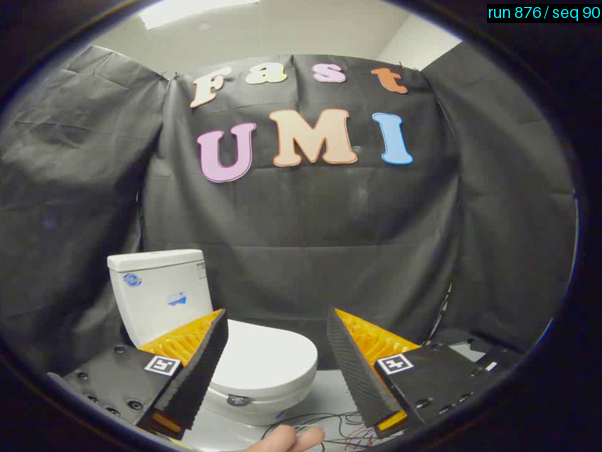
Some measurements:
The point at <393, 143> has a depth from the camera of 83.3 cm.
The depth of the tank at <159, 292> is 48.7 cm.
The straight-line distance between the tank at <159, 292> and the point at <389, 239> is 91.8 cm.
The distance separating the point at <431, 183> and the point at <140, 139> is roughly 151.3 cm.
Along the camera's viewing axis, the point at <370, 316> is 79.4 cm out.
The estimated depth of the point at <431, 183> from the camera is 84.0 cm.
